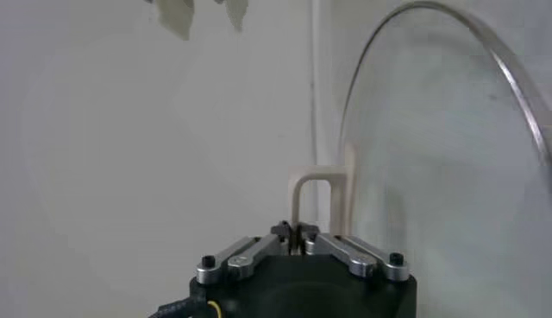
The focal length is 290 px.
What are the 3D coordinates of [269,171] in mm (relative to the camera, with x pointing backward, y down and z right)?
(-623, 17, -14)

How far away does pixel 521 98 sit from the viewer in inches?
5.13

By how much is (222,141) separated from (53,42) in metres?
0.377

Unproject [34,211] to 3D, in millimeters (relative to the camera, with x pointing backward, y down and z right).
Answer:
(-599, 101, -513)

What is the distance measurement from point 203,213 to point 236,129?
19.9cm

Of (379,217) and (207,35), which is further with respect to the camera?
(207,35)

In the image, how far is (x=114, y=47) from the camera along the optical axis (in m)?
0.559

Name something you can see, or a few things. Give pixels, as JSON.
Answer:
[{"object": "glass cover", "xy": [430, 155]}]

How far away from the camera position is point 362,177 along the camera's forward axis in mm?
341

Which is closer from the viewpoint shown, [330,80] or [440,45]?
[440,45]

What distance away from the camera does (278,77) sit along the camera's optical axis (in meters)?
0.591

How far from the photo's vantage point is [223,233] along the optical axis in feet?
2.096

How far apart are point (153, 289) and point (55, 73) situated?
500mm

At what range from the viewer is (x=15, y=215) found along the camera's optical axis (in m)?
0.597

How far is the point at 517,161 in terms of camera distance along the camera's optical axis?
0.136 metres

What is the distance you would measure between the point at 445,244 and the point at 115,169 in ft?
2.006

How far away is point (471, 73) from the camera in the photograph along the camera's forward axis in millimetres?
160

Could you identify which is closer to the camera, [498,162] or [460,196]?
[498,162]
